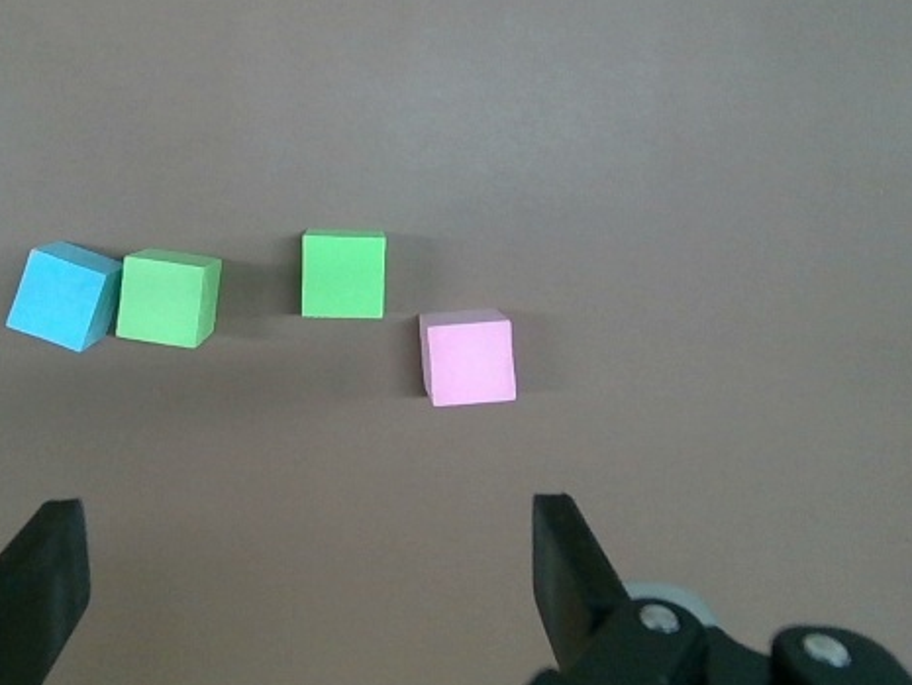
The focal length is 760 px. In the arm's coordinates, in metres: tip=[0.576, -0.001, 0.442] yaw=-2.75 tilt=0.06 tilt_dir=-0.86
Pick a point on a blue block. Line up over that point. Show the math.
Blue block: pixel (67, 295)
Going straight down, the gripper lands at: (351, 281)
Error right in the image ≈ -0.208 m
Error up in the image ≈ -0.008 m
Image right, in the arm's axes = (cos(yaw), sin(yaw)) = (cos(-2.75), sin(-2.75)) = (-0.924, -0.382)
Image up, in the arm's axes = (-sin(yaw), cos(yaw)) = (0.382, -0.924)
Move = error right * image right + error up * image up = -0.208 * (-0.924, -0.382) + (-0.008) * (0.382, -0.924) = (0.189, 0.087) m
Goal = tip + move = (0.576, -0.001) + (0.189, 0.087) = (0.765, 0.086) m
Length of the move = sqrt(0.189^2 + 0.087^2) = 0.208 m
Lined up before moving (within 0.02 m)? 0.208 >= 0.02, so no
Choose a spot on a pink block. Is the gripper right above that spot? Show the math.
Pink block: pixel (467, 346)
Going straight down, the gripper lands at: (351, 281)
Error right in the image ≈ 0.084 m
Error up in the image ≈ -0.049 m
Image right, in the arm's axes = (cos(yaw), sin(yaw)) = (cos(-2.75), sin(-2.75)) = (-0.924, -0.382)
Image up, in the arm's axes = (-sin(yaw), cos(yaw)) = (0.382, -0.924)
Move = error right * image right + error up * image up = 0.084 * (-0.924, -0.382) + (-0.049) * (0.382, -0.924) = (-0.096, 0.013) m
Goal = tip + move = (0.576, -0.001) + (-0.096, 0.013) = (0.480, 0.012) m
Length of the move = sqrt((-0.096)^2 + 0.013^2) = 0.097 m
Lined up (within 0.02 m)? 0.097 >= 0.02, so no
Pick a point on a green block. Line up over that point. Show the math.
Green block: pixel (167, 307)
Going straight down, the gripper lands at: (351, 281)
Error right in the image ≈ -0.134 m
Error up in the image ≈ -0.017 m
Image right, in the arm's axes = (cos(yaw), sin(yaw)) = (cos(-2.75), sin(-2.75)) = (-0.924, -0.382)
Image up, in the arm's axes = (-sin(yaw), cos(yaw)) = (0.382, -0.924)
Move = error right * image right + error up * image up = -0.134 * (-0.924, -0.382) + (-0.017) * (0.382, -0.924) = (0.117, 0.067) m
Goal = tip + move = (0.576, -0.001) + (0.117, 0.067) = (0.693, 0.066) m
Length of the move = sqrt(0.117^2 + 0.067^2) = 0.135 m
Lined up before moving (within 0.02 m)? 0.135 >= 0.02, so no
